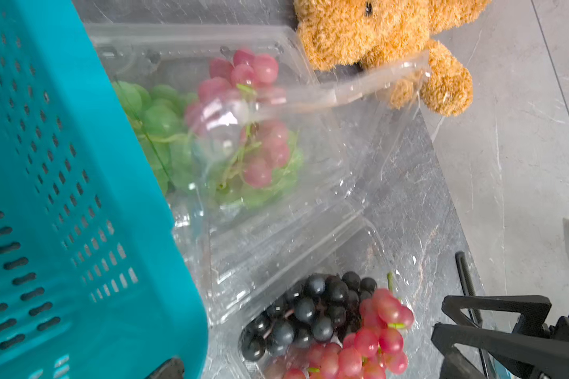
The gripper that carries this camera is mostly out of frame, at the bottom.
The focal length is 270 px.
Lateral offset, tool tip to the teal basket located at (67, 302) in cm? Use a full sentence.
The horizontal offset in the image from the tool tip to the teal basket is 14.0cm left.
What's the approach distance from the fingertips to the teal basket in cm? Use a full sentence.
Looking down the gripper's axis, the fingertips are behind the teal basket by 5.4cm.
